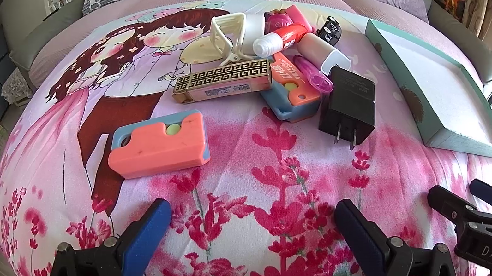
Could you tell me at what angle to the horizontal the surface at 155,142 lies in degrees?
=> 2
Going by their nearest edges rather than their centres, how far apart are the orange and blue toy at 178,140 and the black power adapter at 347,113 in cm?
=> 7.7
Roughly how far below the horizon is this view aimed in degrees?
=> 55
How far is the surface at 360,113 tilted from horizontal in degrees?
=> 8
